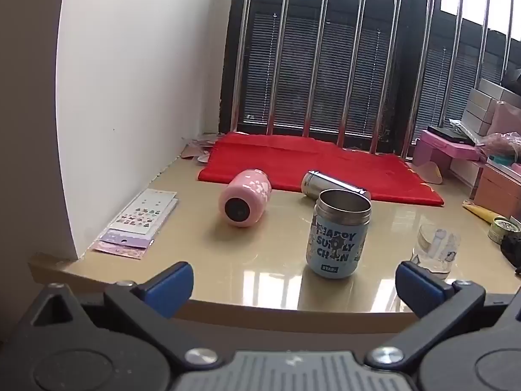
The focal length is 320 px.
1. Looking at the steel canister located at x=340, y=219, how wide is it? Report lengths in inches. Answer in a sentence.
The real-world width of the steel canister located at x=340, y=219 is close to 3 in.
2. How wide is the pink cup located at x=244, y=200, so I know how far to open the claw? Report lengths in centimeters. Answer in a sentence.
To grasp the pink cup located at x=244, y=200, the gripper must open about 8 cm.
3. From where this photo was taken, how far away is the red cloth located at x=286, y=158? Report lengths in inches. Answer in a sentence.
The distance between the lens and the red cloth located at x=286, y=158 is 35 in.
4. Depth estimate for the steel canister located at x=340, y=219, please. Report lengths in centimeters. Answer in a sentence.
The steel canister located at x=340, y=219 appears at a camera distance of 42 cm.
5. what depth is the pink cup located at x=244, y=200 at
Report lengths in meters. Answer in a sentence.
The camera is separated from the pink cup located at x=244, y=200 by 0.54 m.
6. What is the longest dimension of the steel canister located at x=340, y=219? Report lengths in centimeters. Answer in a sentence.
The real-world length of the steel canister located at x=340, y=219 comes to approximately 13 cm.
